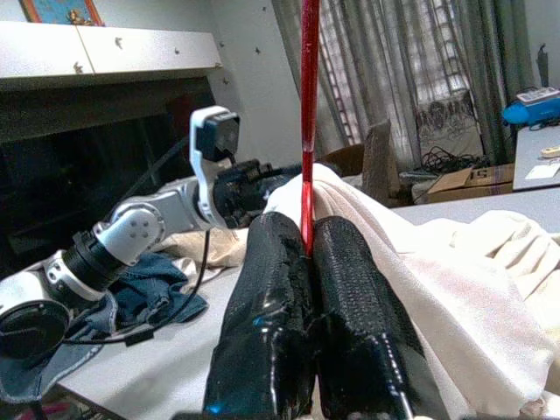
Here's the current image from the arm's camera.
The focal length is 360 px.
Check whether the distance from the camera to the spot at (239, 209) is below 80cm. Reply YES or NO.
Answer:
YES
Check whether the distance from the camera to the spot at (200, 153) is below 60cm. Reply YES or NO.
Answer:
YES
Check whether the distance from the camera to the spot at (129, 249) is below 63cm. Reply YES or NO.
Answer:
YES
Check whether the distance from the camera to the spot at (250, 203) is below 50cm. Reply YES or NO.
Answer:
YES
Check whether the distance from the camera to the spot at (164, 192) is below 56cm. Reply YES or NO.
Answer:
YES
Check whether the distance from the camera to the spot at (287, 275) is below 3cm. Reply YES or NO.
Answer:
NO
